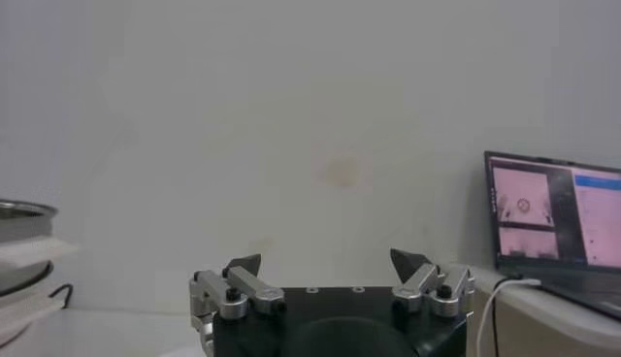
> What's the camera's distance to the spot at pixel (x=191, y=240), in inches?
25.9 inches
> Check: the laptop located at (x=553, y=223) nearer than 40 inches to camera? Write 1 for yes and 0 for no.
1
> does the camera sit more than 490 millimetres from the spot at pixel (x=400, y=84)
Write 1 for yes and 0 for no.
1
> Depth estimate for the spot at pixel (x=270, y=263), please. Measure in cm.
68.5 centimetres
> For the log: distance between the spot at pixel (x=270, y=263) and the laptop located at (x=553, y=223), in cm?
64.0 centimetres
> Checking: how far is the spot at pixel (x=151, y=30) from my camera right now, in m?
0.653 metres
